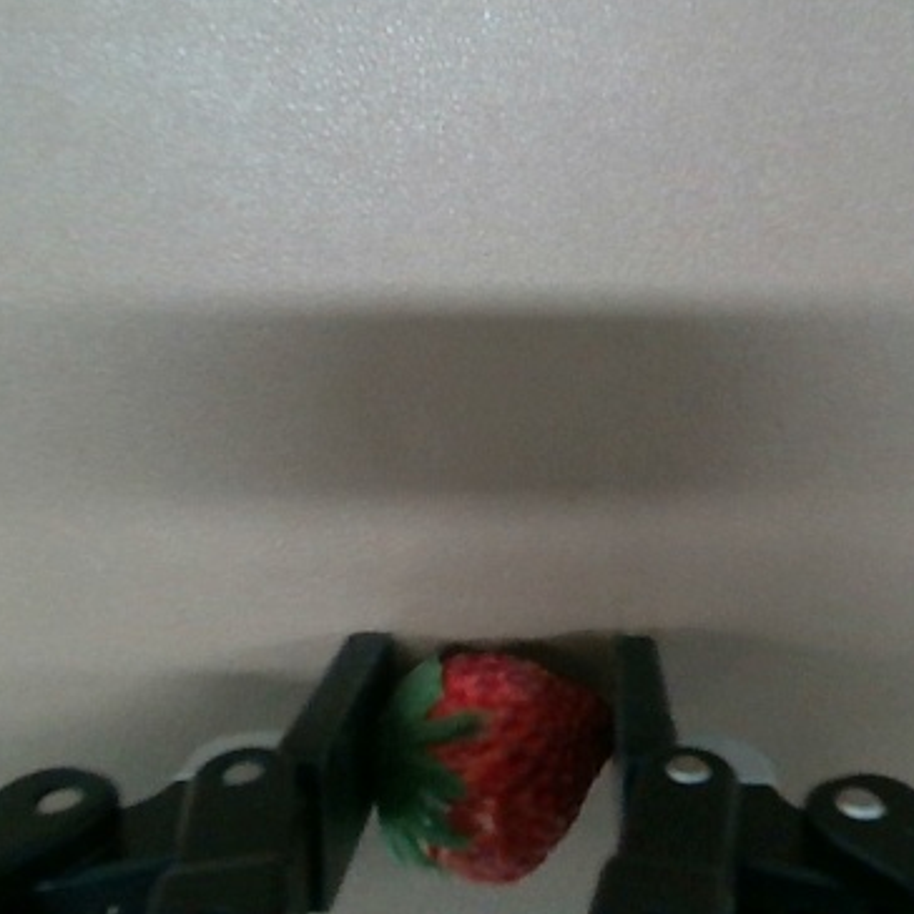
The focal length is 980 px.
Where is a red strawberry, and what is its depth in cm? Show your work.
Position in the image: (493, 752)
Opposite edges: (382, 733), (582, 799)
Size in the image = √((582 - 382)² + (799 - 733)²) = 211 px
True size ≈ 3.1 cm
Distance = focal length · true size / size in the image = 980 · 3.1 / 211 = 14.4 cm
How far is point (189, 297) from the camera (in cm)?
14.3
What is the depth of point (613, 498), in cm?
15.1
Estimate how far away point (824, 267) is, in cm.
14.9
